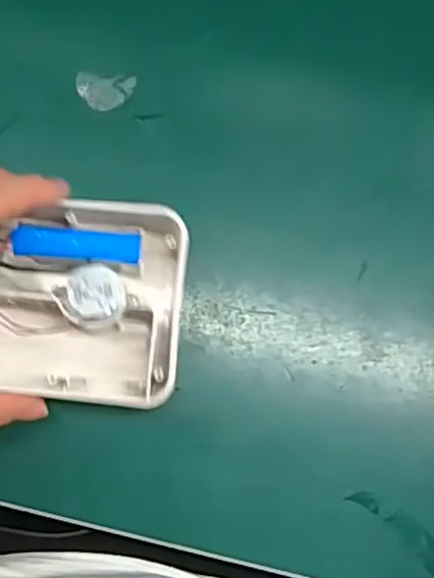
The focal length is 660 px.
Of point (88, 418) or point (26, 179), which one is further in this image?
point (88, 418)

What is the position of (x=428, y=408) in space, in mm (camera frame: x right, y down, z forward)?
(112, 64, 377)

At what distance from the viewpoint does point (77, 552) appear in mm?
440

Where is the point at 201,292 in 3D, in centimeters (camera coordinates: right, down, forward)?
(-1.0, 0.2, 36.9)

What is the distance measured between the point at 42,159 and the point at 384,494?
0.860ft

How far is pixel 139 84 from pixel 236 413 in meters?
0.20

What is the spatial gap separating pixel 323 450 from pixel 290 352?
0.181 feet

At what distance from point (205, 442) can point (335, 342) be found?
0.300 feet

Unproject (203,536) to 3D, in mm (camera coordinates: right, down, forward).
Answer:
(-9, 140, 376)

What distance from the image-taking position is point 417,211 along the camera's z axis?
0.39 metres

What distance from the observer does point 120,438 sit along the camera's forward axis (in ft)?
1.19

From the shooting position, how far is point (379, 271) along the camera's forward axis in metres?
0.38

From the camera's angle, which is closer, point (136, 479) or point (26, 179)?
point (26, 179)

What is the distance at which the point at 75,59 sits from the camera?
1.240ft

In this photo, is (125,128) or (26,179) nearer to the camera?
(26,179)

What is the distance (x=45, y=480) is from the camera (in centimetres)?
35.6

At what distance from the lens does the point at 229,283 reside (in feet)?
1.22

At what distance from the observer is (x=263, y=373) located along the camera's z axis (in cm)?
37.0

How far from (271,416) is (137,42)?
229 mm

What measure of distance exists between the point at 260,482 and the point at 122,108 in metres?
0.23

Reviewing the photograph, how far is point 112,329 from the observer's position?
34.9 centimetres
